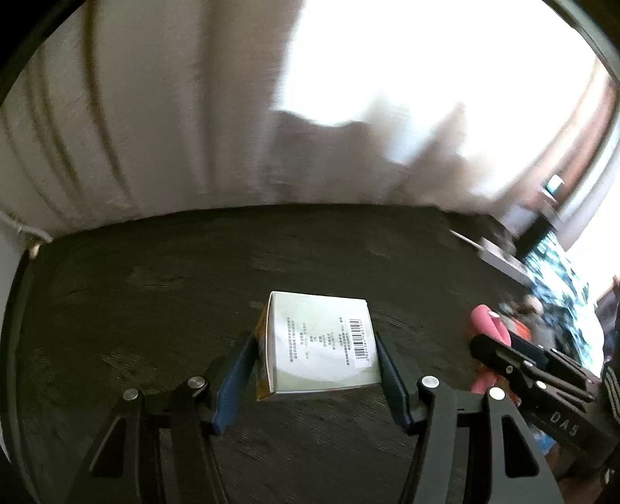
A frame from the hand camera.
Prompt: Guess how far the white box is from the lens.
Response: about 0.088 m

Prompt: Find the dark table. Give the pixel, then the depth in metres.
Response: (154, 291), 0.235 m

